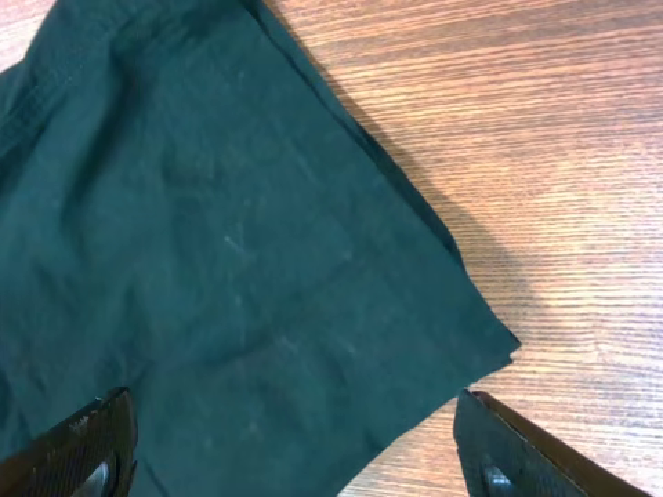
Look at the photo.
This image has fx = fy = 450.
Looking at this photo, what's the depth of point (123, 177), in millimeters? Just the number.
249
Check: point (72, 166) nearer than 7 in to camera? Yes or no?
no
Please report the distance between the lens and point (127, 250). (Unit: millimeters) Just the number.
249
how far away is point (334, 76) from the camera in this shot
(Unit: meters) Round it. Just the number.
0.22
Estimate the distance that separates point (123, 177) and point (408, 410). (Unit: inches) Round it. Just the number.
8
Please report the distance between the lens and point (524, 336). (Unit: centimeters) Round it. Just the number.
21
